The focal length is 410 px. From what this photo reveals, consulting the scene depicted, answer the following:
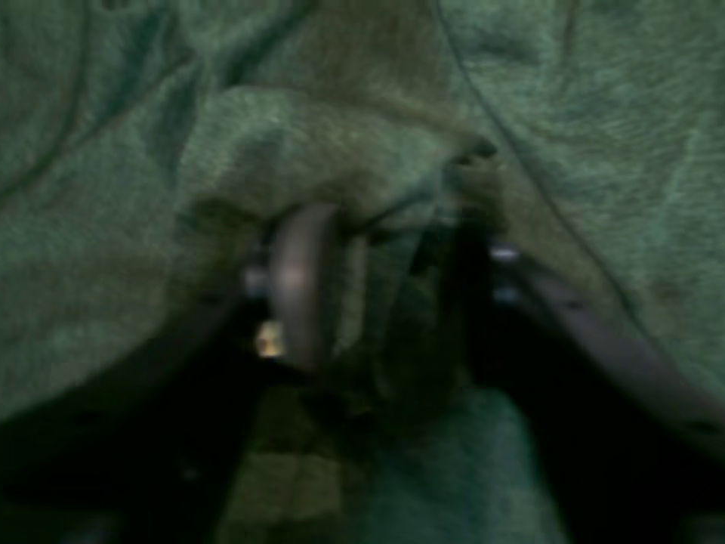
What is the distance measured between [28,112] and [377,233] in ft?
0.469

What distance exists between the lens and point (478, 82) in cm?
10.7

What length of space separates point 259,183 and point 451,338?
7.0cm

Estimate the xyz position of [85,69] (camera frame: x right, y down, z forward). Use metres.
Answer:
(-0.088, -0.064, 0.138)

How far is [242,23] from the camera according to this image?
0.404 feet

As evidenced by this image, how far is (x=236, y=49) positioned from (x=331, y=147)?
0.139 feet

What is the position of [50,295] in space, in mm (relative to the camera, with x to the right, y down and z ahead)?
(-113, 9, 159)

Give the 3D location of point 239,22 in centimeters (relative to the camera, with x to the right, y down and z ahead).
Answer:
(-3.6, -7.3, 12.3)

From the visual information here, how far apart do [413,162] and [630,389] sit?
7.3 centimetres

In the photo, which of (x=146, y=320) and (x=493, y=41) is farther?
(x=146, y=320)

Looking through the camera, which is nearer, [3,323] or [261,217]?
[261,217]

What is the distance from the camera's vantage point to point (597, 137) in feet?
0.335

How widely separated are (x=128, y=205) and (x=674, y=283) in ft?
0.540

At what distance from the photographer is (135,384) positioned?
0.065m

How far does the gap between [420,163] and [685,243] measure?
71mm

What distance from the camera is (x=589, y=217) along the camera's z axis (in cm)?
10.5

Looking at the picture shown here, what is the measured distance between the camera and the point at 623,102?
3.94 inches

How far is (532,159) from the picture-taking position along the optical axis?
0.106 m

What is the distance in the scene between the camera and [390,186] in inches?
4.32

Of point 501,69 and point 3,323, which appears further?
point 3,323

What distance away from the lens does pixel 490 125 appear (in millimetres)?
108
